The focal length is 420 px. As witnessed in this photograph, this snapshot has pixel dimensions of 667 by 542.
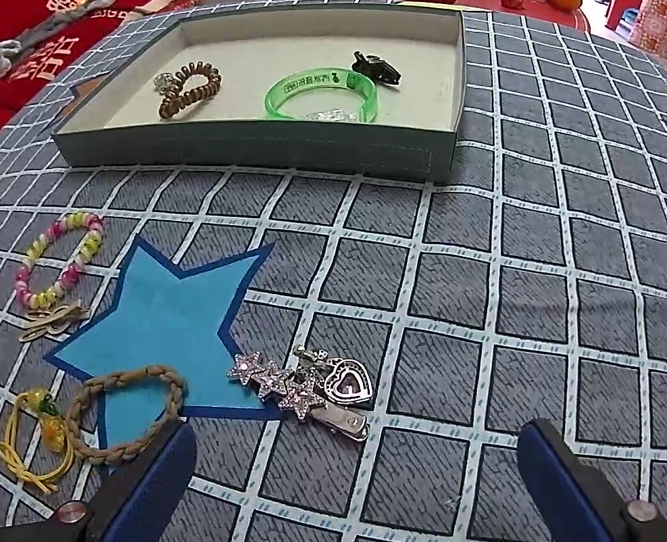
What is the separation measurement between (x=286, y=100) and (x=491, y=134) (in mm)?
141

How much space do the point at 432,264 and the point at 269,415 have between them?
0.326ft

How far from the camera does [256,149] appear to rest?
231mm

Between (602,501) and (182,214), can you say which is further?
(182,214)

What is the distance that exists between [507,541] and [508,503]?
0.049ft

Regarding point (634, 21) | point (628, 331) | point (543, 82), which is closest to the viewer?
point (628, 331)

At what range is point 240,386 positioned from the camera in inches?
6.44

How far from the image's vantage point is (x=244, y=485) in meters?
0.14

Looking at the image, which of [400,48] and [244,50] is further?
[244,50]

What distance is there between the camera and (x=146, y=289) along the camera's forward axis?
0.20 meters

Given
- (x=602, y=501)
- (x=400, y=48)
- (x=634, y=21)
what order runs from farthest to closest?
(x=634, y=21) > (x=400, y=48) > (x=602, y=501)

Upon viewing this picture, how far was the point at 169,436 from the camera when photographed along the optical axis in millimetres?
89

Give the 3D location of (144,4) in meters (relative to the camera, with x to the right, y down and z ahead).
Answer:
(-0.618, -0.879, 1.046)

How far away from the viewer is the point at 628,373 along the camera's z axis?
5.76 inches

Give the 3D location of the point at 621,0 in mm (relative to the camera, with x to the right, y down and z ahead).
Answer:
(1650, -1677, 1625)

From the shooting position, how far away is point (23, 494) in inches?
5.38

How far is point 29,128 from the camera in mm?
357

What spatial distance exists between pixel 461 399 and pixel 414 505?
4.6 centimetres

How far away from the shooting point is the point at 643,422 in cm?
13.2

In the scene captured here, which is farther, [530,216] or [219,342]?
[530,216]

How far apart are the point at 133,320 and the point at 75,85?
395mm

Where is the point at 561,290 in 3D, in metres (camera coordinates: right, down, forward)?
(0.107, 0.007, 0.174)

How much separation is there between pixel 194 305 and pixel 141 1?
137.9 cm
